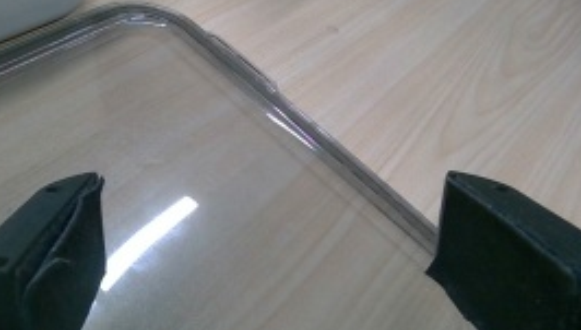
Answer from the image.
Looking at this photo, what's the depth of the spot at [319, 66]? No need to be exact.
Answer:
0.23m
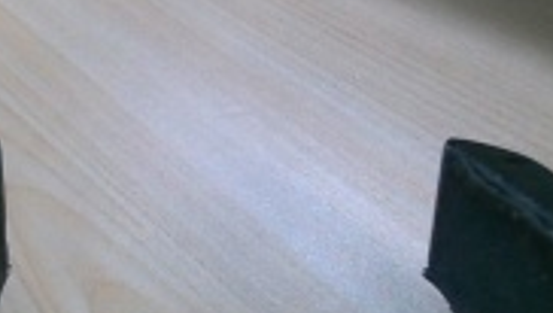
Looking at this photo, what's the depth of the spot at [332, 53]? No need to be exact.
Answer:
0.17m
